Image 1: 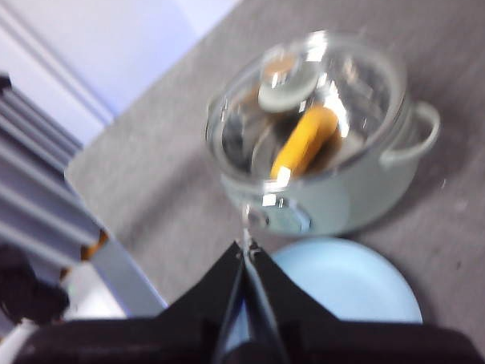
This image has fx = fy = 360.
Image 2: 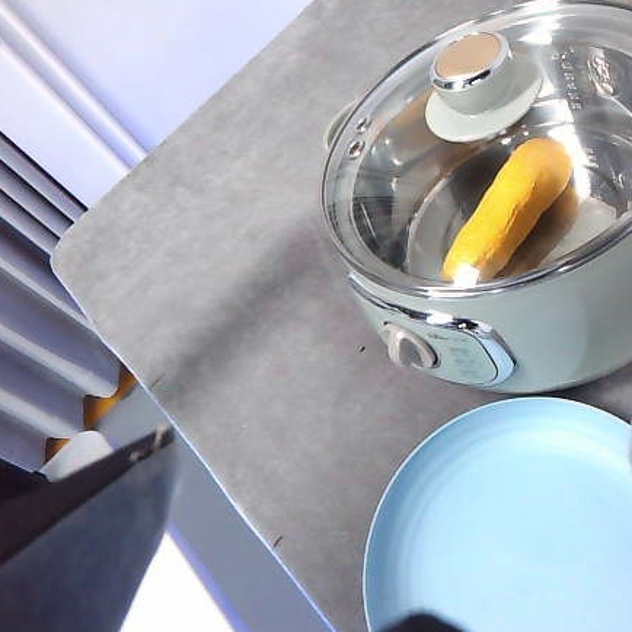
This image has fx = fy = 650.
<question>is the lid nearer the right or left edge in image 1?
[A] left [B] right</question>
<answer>[B] right</answer>
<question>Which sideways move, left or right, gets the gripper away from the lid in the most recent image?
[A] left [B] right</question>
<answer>[A] left</answer>
